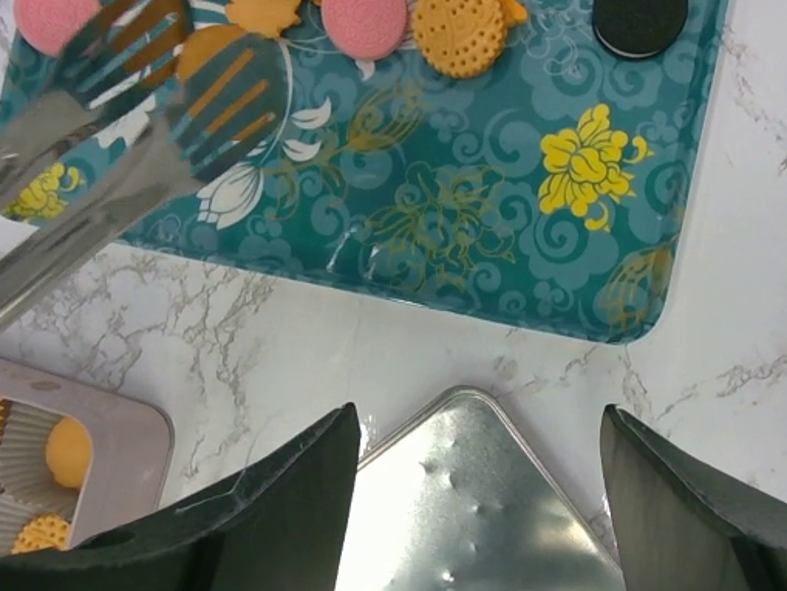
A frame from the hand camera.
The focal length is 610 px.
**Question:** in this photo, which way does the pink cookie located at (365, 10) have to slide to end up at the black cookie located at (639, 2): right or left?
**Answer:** Right

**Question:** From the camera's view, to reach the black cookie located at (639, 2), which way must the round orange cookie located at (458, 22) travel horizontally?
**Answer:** Right

